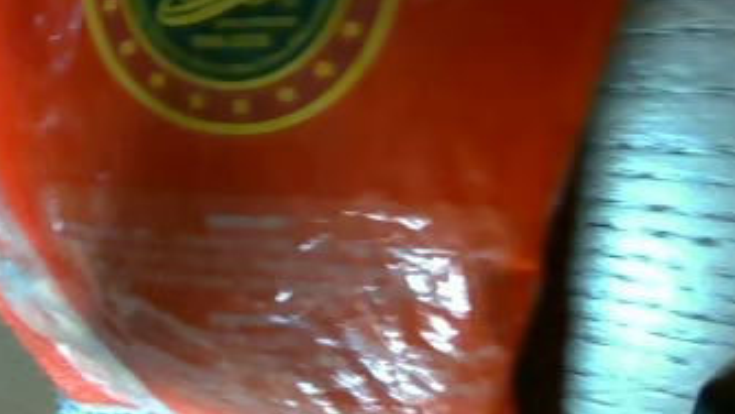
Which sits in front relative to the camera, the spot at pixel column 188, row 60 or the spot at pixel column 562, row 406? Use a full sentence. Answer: In this photo, of the spot at pixel column 188, row 60 and the spot at pixel column 562, row 406, the one closer to the camera is the spot at pixel column 188, row 60.
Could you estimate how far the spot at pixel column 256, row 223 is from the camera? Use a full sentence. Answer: The estimated depth of the spot at pixel column 256, row 223 from the camera is 2.7 in.
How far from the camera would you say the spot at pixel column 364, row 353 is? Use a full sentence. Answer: The range from the camera to the spot at pixel column 364, row 353 is 2.9 in.
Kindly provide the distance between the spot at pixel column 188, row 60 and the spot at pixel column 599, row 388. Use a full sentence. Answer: The actual distance between the spot at pixel column 188, row 60 and the spot at pixel column 599, row 388 is close to 2.8 in.
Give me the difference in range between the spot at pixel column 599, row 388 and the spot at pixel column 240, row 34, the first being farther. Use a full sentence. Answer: The additional distance from the camera to the spot at pixel column 599, row 388, beyond the spot at pixel column 240, row 34, is 1.5 in.
